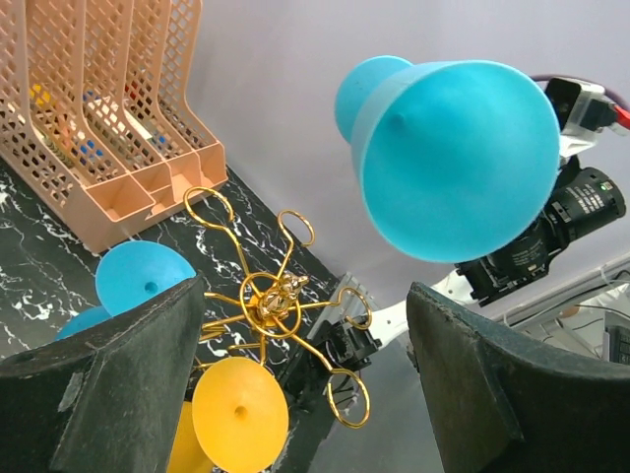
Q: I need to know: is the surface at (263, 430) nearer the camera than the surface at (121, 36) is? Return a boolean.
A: True
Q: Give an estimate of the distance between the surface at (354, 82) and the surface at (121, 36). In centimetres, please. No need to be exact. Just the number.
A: 49
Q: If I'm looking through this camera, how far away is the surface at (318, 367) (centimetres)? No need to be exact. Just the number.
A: 72
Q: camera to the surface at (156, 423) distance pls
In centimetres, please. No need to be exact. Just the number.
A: 10
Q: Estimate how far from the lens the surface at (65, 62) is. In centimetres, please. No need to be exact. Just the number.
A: 56
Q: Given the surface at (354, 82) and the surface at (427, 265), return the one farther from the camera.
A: surface at (427, 265)
